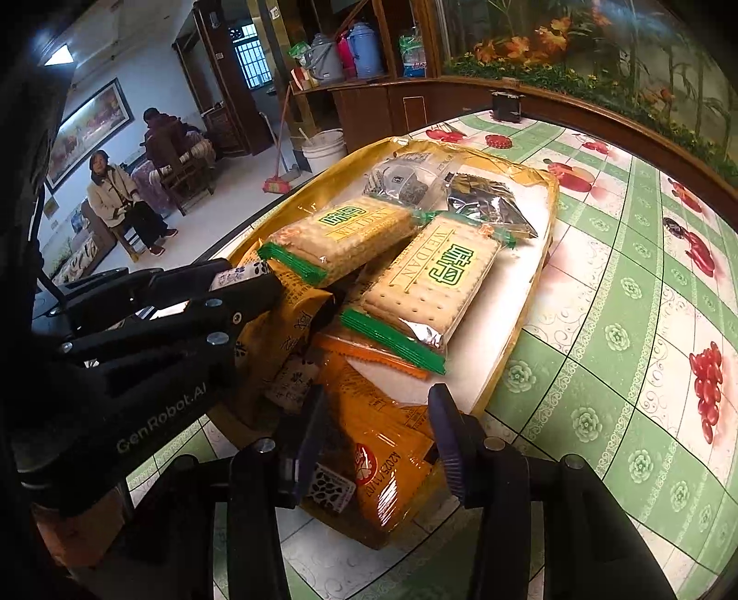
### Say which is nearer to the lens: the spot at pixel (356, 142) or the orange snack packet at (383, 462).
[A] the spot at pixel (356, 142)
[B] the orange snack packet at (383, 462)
B

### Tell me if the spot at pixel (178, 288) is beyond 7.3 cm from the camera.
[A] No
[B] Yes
B

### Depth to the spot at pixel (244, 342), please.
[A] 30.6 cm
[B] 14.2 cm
B

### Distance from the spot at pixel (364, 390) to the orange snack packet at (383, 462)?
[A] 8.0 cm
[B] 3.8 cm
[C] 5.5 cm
B

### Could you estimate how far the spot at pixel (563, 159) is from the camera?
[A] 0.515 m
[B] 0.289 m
B

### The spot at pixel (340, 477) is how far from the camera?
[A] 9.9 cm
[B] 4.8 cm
A

